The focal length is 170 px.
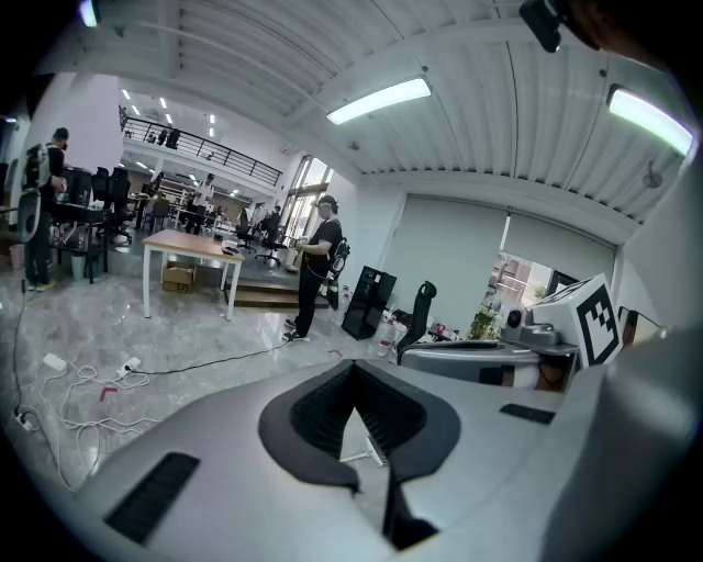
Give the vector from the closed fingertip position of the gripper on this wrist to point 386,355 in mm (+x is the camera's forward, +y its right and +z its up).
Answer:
(2069, 453, -987)

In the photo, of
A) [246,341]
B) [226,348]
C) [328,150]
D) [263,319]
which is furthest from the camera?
[328,150]

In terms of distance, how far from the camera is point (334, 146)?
2.60 metres

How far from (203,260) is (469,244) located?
4310 mm

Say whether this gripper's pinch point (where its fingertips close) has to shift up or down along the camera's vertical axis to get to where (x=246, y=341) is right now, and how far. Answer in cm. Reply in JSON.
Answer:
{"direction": "down", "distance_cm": 58.1}

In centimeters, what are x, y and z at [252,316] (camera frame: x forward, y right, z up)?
(197.5, -133.1, -47.7)

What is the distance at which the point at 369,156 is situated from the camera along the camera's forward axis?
264.3cm

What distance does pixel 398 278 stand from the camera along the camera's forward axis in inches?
116.53

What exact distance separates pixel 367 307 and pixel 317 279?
3.209ft

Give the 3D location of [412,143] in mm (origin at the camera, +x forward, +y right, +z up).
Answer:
(1911, 853, 1979)

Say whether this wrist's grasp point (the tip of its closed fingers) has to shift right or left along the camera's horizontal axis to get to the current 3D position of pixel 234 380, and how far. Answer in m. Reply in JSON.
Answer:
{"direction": "left", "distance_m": 0.926}

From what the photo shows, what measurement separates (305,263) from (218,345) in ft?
3.96

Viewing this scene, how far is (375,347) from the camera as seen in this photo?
242.2cm

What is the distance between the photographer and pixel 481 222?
85.41 inches

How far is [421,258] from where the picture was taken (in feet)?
9.01

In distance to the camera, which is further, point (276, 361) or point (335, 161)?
point (335, 161)

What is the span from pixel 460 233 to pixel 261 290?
133.65 inches

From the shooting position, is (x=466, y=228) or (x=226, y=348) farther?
(x=466, y=228)

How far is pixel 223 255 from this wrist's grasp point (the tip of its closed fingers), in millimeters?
1902

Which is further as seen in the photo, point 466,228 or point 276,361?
point 466,228

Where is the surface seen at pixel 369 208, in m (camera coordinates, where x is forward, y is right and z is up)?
(3.330, 0.351, 1.536)

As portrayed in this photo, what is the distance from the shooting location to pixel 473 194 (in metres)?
2.06

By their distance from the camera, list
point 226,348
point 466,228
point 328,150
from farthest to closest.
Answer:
point 328,150 > point 466,228 > point 226,348

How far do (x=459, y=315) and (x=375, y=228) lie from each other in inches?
86.15

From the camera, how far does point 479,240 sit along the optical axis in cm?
218.6

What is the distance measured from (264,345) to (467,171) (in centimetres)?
364.4

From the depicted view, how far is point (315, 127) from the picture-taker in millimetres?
2114
